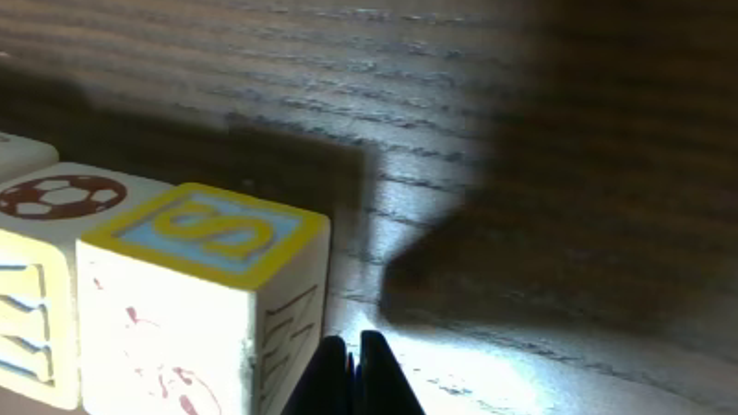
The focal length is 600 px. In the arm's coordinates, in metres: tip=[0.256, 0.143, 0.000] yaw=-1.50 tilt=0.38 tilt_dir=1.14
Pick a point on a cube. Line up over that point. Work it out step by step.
Cube: pixel (202, 284)
Where the gripper would land: (367, 340)
Offset right in the image: about -0.013 m
Offset up in the image: about 0.023 m
Image right, in the arm's axes = (cos(yaw), sin(yaw)) = (cos(-1.50), sin(-1.50)) = (0.071, -0.997)
Image up, in the arm's axes = (-sin(yaw), cos(yaw)) = (0.997, 0.071)
Move = offset right * image right + offset up * image up = -0.013 * (0.071, -0.997) + 0.023 * (0.997, 0.071) = (0.022, 0.015) m
New position = tip + move = (0.256, 0.143) + (0.022, 0.015) = (0.278, 0.158) m
Distance to move = sqrt(0.022^2 + 0.015^2) = 0.027 m
Lined up already (within 0.02 m)? 0.027 >= 0.02, so no
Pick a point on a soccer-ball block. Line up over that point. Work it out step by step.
Soccer-ball block: pixel (4, 233)
Where the gripper would land: (367, 340)
Offset right in the image: about -0.048 m
Offset up in the image: about 0.024 m
Image right, in the arm's axes = (cos(yaw), sin(yaw)) = (cos(-1.50), sin(-1.50)) = (0.071, -0.997)
Image up, in the arm's axes = (-sin(yaw), cos(yaw)) = (0.997, 0.071)
Move = offset right * image right + offset up * image up = -0.048 * (0.071, -0.997) + 0.024 * (0.997, 0.071) = (0.021, 0.050) m
New position = tip + move = (0.256, 0.143) + (0.021, 0.050) = (0.277, 0.193) m
Distance to move = sqrt(0.021^2 + 0.050^2) = 0.054 m
Lined up already (within 0.02 m)? 0.054 >= 0.02, so no
